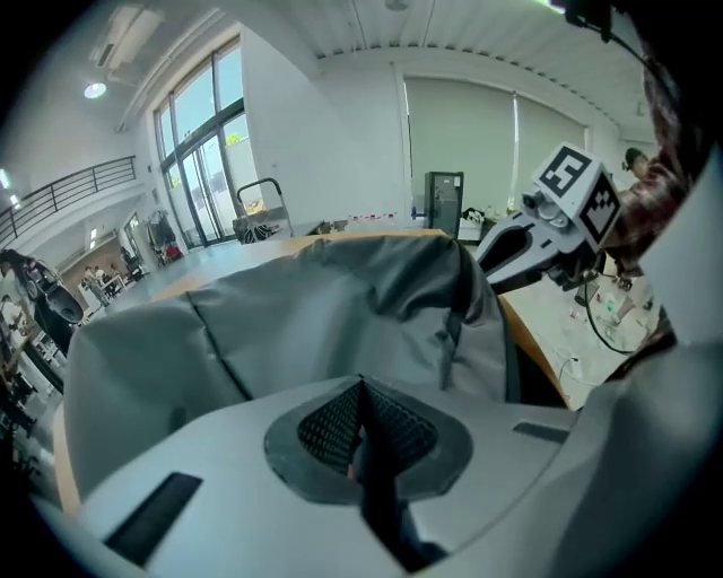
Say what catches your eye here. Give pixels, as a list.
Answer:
- soft grey fabric backpack [282,327]

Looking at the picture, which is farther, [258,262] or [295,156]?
[295,156]

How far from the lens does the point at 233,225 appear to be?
2.616 meters

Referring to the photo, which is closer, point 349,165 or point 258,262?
point 258,262

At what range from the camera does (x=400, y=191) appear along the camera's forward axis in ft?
7.437

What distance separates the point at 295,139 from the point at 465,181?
2696 millimetres

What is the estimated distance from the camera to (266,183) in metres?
2.376

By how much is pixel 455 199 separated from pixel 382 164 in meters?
1.148

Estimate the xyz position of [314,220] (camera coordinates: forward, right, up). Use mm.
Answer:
(2686, -762, 1188)

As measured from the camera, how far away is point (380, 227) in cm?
250.7

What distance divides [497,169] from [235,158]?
15.205 feet

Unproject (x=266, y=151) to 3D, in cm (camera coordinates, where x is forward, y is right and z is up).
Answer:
(207.6, -151.0, 225.0)

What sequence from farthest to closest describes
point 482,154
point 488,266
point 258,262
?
point 482,154, point 258,262, point 488,266

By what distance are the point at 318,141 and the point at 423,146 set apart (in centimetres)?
153.7

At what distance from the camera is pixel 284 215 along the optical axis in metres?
1.650

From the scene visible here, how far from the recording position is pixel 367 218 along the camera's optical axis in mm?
2570

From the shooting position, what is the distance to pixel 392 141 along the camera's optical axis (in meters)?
1.885

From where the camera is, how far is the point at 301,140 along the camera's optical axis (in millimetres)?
1971
